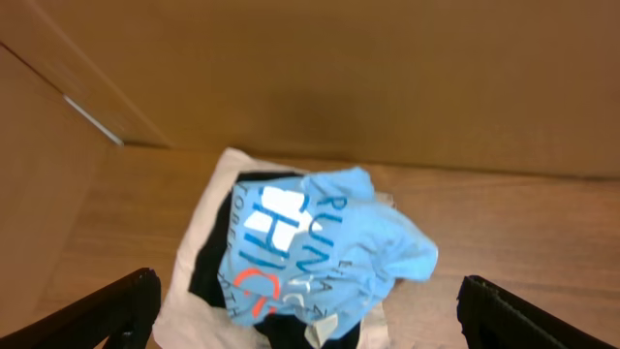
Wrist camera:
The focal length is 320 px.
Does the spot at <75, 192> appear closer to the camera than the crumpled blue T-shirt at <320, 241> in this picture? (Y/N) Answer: N
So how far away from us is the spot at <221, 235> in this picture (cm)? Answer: Depth: 39.4 centimeters.
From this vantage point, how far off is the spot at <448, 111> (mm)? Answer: 381 millimeters or so.
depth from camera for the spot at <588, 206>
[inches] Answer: I'd say 18.3 inches.
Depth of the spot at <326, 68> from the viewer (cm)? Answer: About 33.7 centimeters.
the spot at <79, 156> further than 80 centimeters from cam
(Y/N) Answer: N
